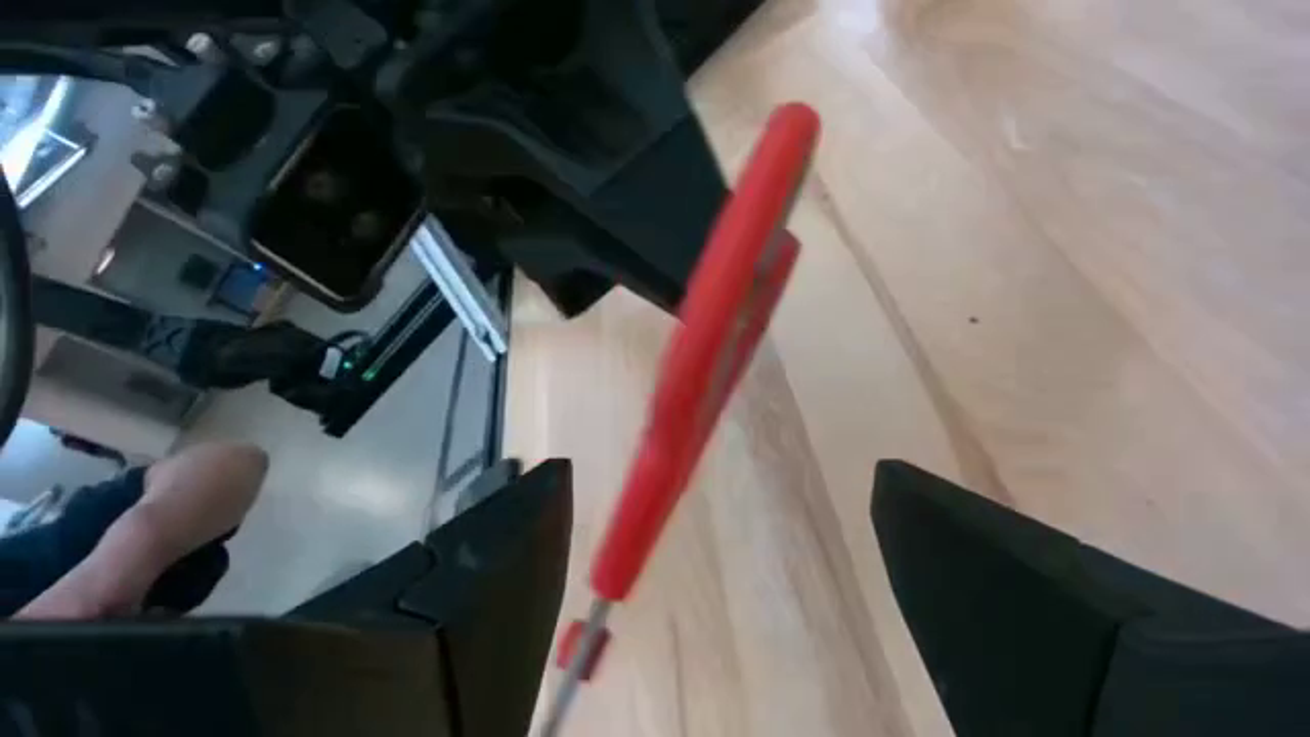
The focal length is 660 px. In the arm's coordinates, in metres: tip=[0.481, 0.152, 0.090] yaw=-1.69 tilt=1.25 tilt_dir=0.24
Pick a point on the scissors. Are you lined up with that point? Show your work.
Scissors: at (707, 349)
Going straight down, the gripper lands at: (987, 629)
Offset right in the picture ≈ 0.008 m, ignoring height (the point only appears left of the landing spot because of the viewpoint)
Offset up in the picture ≈ 0.018 m
Picture right, in the arm's axes = (cos(yaw), sin(yaw)) = (cos(-1.69), sin(-1.69)) = (-0.119, -0.993)
Picture up, in the arm's axes = (-sin(yaw), cos(yaw)) = (0.993, -0.119)
Move = offset right × picture right + offset up × picture up = 0.008 × (-0.119, -0.993) + 0.018 × (0.993, -0.119) = (0.017, -0.010) m
Target = tip + move = (0.481, 0.152) + (0.017, -0.010) = (0.498, 0.142) m
Length of the move = √(0.017² + (-0.010)²) = 0.01972 m
Lined up (within 0.02 m)? 0.01972 < 0.02, so yes
